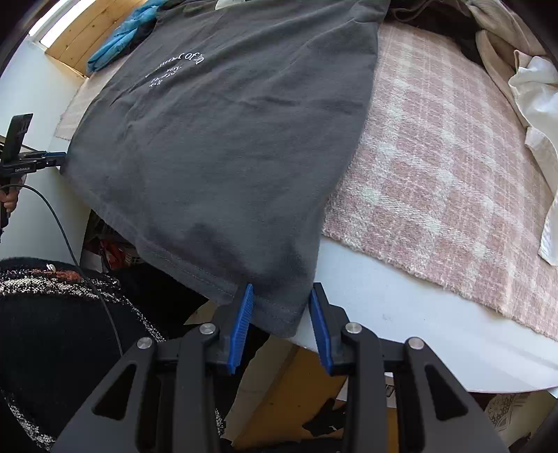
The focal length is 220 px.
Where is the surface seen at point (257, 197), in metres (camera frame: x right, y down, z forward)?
(-0.013, -0.022, 0.129)

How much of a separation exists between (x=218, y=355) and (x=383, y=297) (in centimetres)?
9.9

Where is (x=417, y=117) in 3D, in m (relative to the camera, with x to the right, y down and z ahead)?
(0.104, -0.088, 0.121)

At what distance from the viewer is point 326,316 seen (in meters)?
0.09

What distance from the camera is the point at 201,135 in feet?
0.48

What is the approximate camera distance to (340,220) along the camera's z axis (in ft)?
0.42

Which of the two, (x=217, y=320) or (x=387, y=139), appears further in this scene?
(x=387, y=139)

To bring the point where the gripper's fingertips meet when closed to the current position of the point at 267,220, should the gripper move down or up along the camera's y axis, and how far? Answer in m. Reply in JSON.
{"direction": "up", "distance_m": 0.044}

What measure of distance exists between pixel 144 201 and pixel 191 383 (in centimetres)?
15.3

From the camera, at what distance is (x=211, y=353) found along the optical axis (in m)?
0.07

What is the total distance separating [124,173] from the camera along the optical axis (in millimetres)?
160

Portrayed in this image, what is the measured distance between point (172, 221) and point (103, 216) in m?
0.11

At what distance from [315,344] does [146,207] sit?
16.4 cm

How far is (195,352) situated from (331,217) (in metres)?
0.10

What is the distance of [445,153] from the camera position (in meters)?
0.11

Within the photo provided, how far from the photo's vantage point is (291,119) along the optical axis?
5.18 inches

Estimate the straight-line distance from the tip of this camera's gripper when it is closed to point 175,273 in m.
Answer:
0.07

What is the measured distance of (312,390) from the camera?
545mm

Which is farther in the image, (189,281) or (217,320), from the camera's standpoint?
(189,281)

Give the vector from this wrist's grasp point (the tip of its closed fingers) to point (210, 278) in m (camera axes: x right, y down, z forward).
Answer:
(-0.045, -0.007, 0.002)

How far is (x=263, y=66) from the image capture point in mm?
147

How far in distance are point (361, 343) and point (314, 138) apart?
0.388ft

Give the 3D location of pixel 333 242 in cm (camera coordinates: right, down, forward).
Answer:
(3.3, 0.6, 12.7)

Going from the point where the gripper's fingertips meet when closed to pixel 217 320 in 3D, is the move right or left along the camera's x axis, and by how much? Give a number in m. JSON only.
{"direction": "left", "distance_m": 0.028}
